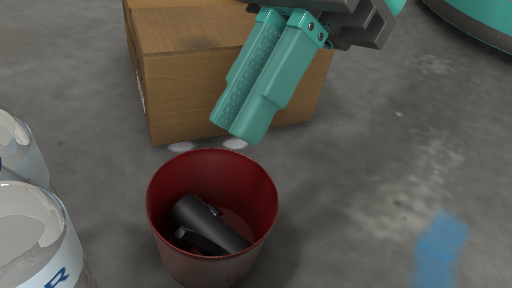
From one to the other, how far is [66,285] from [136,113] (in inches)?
10.76

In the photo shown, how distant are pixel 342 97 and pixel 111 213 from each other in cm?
33.6

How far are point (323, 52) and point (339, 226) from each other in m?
0.181

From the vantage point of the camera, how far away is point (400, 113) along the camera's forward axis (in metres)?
0.499

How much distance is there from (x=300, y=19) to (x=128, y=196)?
23.8 centimetres

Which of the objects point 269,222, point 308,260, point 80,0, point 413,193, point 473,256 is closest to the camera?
point 269,222

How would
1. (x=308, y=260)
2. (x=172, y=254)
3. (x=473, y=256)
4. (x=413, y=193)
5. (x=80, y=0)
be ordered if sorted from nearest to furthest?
(x=172, y=254) < (x=308, y=260) < (x=473, y=256) < (x=413, y=193) < (x=80, y=0)

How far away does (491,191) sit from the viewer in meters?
0.418

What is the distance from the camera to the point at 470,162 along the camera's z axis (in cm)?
44.8

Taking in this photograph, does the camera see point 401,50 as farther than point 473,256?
Yes

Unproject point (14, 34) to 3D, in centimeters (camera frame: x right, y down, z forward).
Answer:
(-33.8, -15.3, 50.2)

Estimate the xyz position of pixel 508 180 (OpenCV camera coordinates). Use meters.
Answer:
(0.307, 0.044, 0.435)

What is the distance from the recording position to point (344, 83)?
1.741 ft

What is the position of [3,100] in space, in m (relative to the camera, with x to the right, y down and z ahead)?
(-0.290, -0.050, 0.411)

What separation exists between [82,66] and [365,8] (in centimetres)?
40.2

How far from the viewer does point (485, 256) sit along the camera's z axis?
35.5cm

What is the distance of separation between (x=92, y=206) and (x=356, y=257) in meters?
0.251

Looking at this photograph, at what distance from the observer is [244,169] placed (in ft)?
1.007

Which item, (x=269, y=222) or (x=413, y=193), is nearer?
(x=269, y=222)

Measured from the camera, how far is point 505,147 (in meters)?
0.478

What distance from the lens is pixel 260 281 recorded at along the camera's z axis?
1.005 feet

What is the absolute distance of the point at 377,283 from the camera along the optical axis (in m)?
0.320

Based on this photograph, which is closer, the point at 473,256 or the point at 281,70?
the point at 281,70
